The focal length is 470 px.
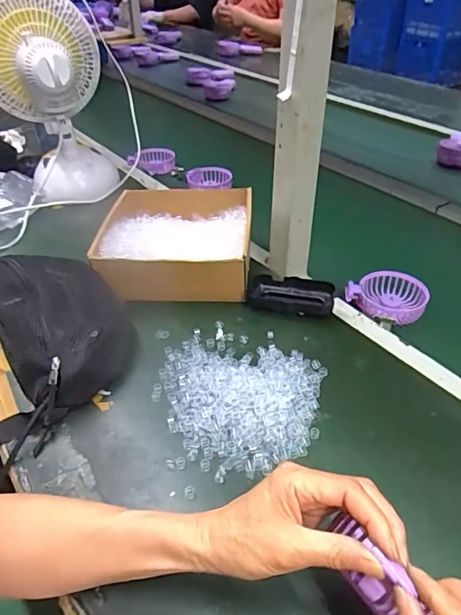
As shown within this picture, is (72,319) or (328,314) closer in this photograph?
(72,319)

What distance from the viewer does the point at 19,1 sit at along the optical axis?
79.8 cm

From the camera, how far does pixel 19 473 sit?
17.62 inches

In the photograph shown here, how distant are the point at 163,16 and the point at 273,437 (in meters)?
2.697

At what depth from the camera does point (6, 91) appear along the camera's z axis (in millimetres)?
823

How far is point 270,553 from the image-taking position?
29.7cm

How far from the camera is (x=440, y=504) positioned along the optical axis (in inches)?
16.22

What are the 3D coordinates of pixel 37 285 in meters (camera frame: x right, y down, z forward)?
(-0.216, -0.024, 0.531)

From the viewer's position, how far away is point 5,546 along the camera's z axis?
1.110 ft

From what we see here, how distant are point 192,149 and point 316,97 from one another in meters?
0.939

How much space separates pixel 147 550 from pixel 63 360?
224 millimetres

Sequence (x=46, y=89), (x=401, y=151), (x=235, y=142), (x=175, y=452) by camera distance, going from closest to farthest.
(x=175, y=452)
(x=46, y=89)
(x=401, y=151)
(x=235, y=142)

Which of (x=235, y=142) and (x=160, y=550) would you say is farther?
(x=235, y=142)

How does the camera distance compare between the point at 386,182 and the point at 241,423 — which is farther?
the point at 386,182

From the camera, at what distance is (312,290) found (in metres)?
0.615

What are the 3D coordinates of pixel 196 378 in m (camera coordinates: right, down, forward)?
(-0.037, 0.078, 0.517)

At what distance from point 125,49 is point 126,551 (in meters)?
1.979

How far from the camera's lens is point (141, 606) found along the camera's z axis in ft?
1.186

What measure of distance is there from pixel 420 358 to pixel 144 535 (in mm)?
373

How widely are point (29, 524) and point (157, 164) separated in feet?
2.715

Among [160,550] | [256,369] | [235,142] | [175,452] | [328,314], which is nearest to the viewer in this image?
[160,550]

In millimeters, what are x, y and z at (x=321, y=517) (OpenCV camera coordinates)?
(63, 146, 330)

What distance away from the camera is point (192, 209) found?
0.733 meters
